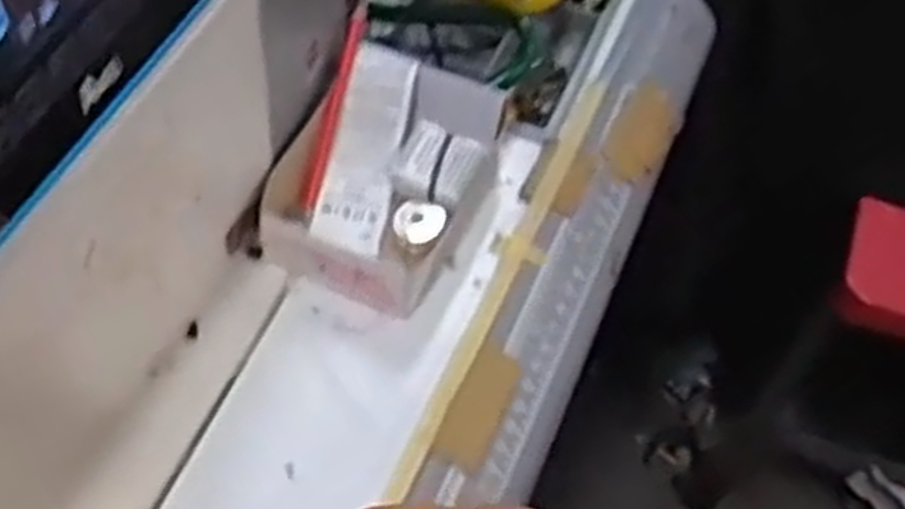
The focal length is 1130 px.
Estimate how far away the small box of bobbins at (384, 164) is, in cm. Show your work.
Edge pixels: (447, 70), (330, 290)
Real size ≈ 10.4 cm
Size in pixels = √((447 − 330)² + (290 − 70)²) = 249 px
Depth = focal length × real size / size in pixels = 1130 × 10.4 / 249 = 47.2 cm
